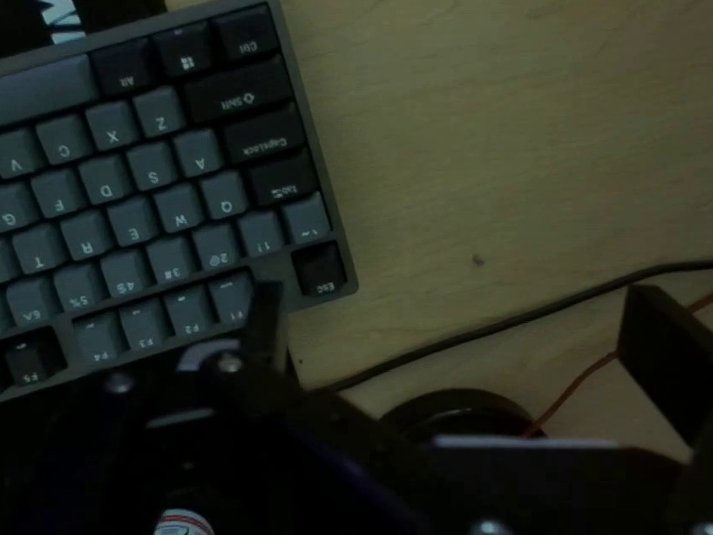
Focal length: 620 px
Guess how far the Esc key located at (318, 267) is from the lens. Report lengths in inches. 10.4 inches
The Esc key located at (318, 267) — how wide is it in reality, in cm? 2.0 centimeters
